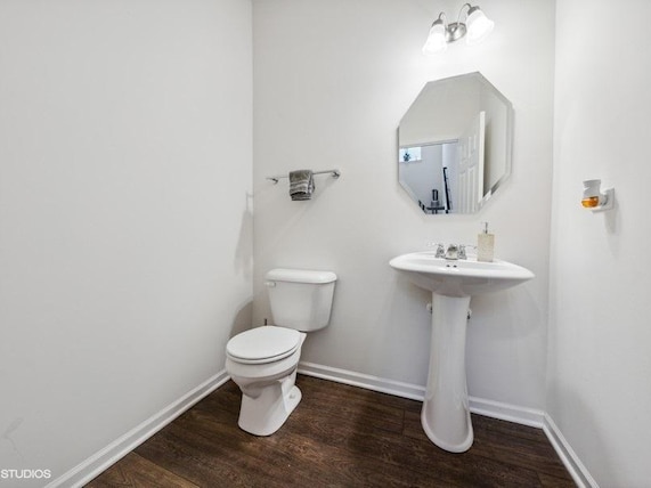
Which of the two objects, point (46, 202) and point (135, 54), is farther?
point (135, 54)

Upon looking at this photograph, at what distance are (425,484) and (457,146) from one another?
4.92ft

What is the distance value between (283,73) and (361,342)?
1.80 meters

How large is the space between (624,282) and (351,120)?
1346 millimetres

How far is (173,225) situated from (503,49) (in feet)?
5.96

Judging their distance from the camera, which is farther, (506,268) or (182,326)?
(182,326)

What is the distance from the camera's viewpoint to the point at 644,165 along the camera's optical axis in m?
0.74

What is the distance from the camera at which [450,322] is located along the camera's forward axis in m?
1.18

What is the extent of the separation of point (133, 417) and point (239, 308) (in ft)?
2.43

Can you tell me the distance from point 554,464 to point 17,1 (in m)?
2.48

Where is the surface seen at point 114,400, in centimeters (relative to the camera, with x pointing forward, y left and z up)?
(104, 87, -65)

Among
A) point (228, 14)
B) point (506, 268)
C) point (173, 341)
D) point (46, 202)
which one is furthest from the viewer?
point (228, 14)

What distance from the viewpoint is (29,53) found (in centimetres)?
78

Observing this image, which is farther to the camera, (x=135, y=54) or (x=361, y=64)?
(x=361, y=64)

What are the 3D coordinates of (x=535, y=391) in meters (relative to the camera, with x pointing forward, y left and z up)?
(1.28, -1.01, -0.72)

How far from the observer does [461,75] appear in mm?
1326

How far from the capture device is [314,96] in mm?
1618

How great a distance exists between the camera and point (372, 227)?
1514 mm

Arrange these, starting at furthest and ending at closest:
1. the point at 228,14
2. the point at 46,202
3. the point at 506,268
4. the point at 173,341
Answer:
1. the point at 228,14
2. the point at 173,341
3. the point at 506,268
4. the point at 46,202

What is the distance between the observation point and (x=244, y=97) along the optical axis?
1.71 meters

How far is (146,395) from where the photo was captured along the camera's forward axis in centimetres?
116

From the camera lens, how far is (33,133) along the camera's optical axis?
2.61ft

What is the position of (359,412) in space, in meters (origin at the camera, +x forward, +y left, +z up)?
(1.35, -0.18, -0.88)
